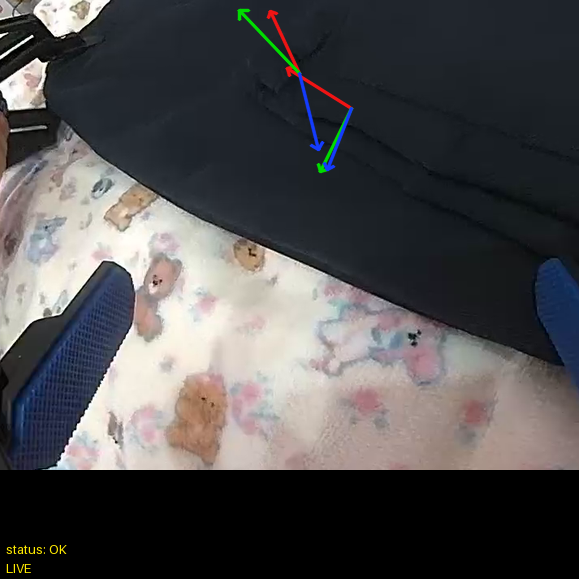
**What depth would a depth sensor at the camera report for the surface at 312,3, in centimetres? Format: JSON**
{"result_cm": 21.3}

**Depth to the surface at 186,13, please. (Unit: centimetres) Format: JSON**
{"result_cm": 26.9}

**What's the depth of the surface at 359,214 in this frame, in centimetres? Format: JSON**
{"result_cm": 16.2}

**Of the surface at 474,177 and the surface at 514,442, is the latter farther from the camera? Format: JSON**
{"result": false}

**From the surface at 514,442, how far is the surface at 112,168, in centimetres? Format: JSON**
{"result_cm": 26.3}

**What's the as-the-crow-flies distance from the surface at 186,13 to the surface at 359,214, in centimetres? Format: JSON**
{"result_cm": 18.2}

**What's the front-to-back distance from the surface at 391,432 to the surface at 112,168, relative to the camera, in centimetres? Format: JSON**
{"result_cm": 17.1}

